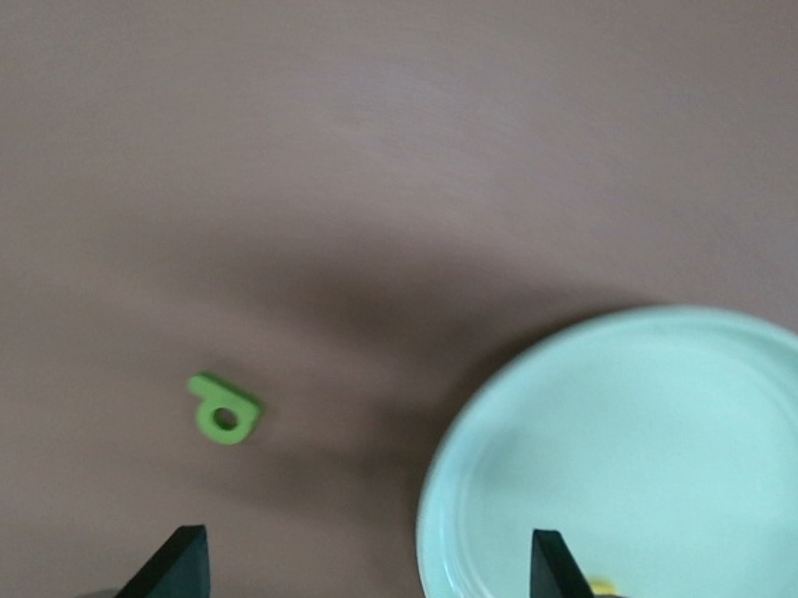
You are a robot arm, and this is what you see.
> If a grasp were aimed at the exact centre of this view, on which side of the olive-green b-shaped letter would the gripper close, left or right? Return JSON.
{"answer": "right"}
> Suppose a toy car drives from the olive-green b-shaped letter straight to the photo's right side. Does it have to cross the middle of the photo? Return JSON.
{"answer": "yes"}
